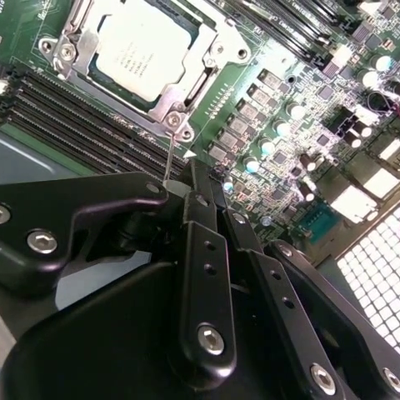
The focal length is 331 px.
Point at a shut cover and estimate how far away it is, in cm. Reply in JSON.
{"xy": [82, 51], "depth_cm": 17.8}
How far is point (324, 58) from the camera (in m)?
0.169
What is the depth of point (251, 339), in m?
0.077
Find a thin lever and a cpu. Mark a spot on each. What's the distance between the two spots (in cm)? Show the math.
Thin lever: at (170, 154), depth ≈ 21.1 cm
Cpu: at (134, 50), depth ≈ 17.6 cm
Gap across the image ≈ 5.5 cm
Depth gap = 21.1 − 17.6 = 3.5 cm
Total distance = √(gap across the image² + depth gap²) = √(5.5² + 3.5²) = 6.5 cm
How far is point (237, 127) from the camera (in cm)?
19.6
